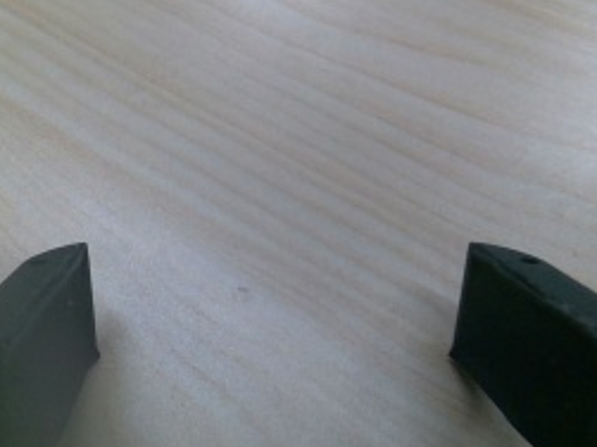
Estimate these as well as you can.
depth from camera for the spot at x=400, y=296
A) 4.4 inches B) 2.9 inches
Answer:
A
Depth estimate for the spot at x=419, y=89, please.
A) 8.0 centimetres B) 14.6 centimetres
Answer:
B
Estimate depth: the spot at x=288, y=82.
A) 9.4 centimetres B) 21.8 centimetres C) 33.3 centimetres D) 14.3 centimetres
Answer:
D
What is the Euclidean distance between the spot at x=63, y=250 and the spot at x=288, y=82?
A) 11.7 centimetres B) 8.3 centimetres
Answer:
B
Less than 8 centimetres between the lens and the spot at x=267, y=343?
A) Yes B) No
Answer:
B
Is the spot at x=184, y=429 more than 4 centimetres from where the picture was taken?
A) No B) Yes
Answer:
B
